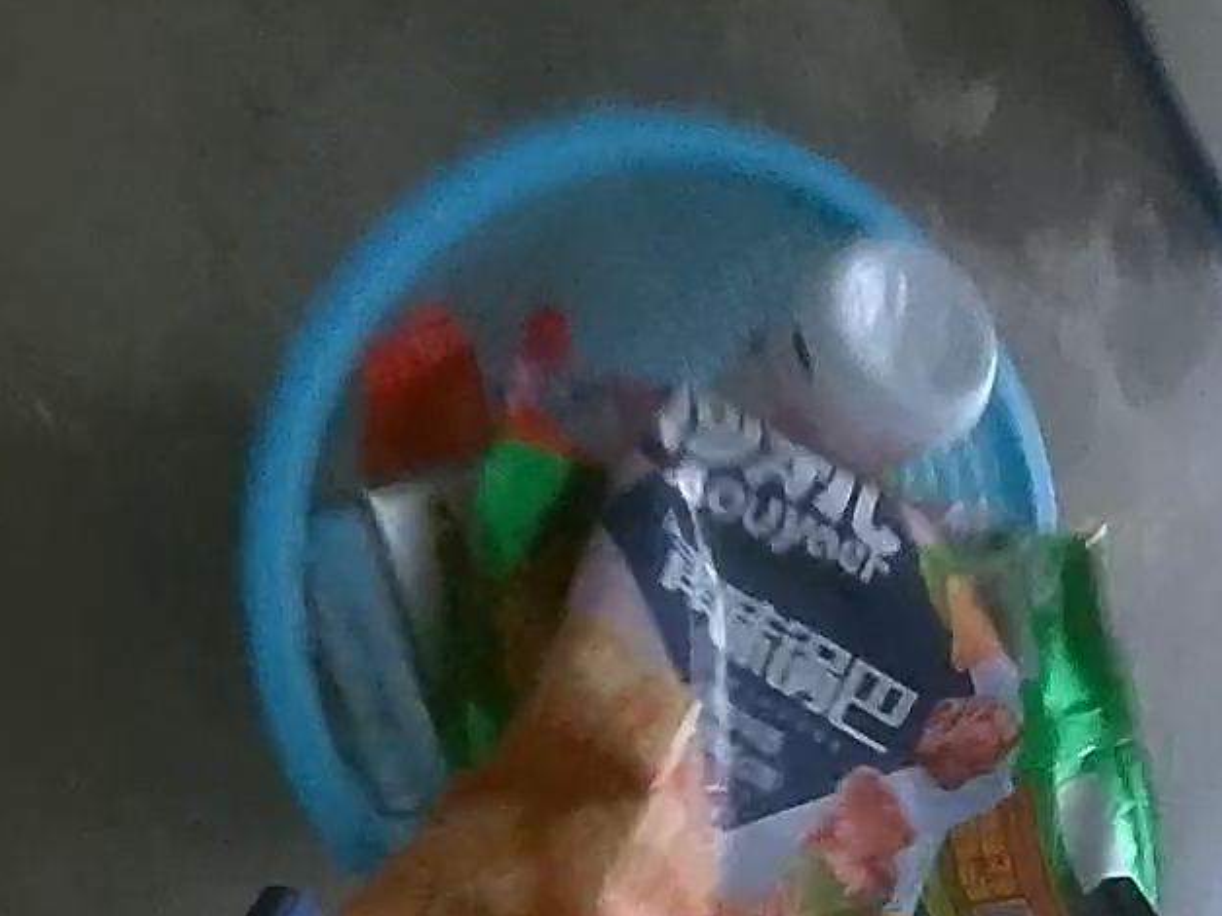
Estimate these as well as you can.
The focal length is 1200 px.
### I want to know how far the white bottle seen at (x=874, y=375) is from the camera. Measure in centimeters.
31.2 cm

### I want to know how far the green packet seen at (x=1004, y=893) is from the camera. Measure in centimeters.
31.8 cm

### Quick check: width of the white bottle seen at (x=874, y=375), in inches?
2.4 in

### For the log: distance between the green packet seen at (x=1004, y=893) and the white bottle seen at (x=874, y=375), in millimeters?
146 mm

